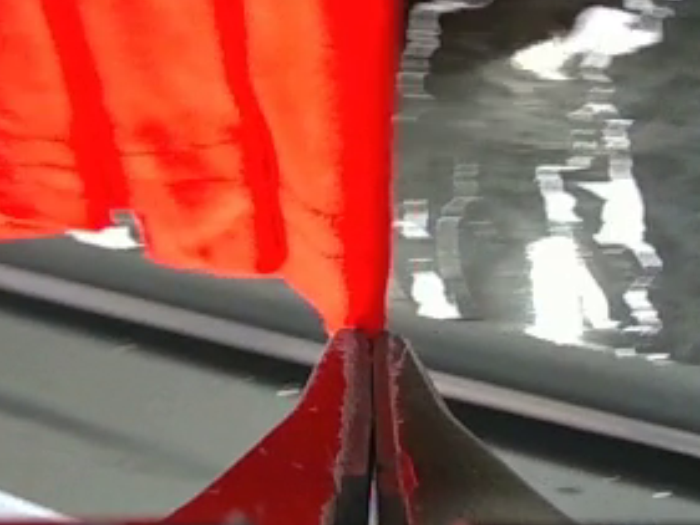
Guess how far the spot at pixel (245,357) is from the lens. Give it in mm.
293 mm.
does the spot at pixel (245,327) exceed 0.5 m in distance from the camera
No.
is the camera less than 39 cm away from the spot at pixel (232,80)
Yes.
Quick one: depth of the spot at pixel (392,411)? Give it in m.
0.111 m.
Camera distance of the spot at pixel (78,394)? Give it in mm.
351 mm.
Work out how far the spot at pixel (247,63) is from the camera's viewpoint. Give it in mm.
206 mm.
